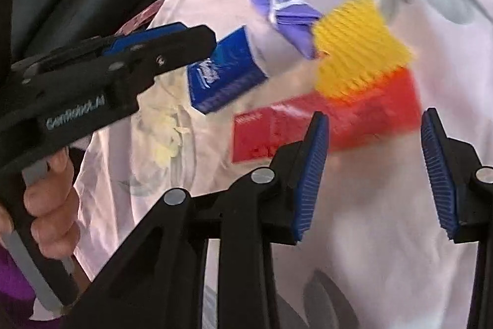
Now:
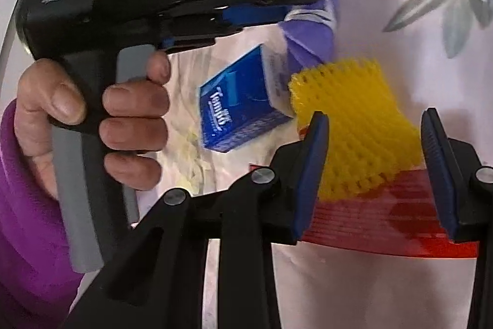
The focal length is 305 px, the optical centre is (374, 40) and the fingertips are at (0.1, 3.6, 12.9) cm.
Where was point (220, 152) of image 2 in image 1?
[202, 114]
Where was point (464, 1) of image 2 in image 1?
out of view
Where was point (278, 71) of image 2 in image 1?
[257, 46]
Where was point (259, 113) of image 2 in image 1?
[243, 71]
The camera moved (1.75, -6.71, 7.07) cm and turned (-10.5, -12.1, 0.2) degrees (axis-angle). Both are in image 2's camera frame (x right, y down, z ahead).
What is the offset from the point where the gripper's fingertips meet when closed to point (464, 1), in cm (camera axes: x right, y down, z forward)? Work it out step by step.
Match in image 1: out of view, so can't triangulate
Depth ≈ 17.0 cm
Right of the camera ≈ 5.2 cm
Down from the camera ≈ -2.2 cm
From the fingertips = (right, down, depth) - fingertips = (5.2, -2.2, 17.0) - (0.1, 3.6, 12.9) = (5.1, -5.8, 4.1) cm
Between the fingers? no
